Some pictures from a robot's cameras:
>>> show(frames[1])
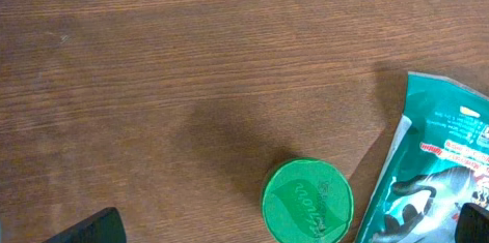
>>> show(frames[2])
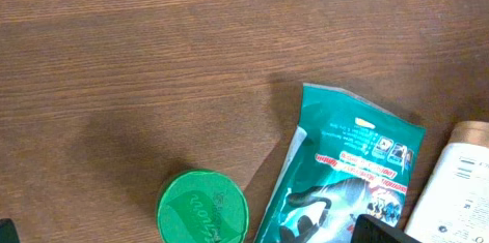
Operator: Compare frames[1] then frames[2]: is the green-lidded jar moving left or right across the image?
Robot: left
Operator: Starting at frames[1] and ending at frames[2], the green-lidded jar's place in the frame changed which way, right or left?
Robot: left
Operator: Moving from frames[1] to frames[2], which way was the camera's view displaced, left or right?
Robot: right
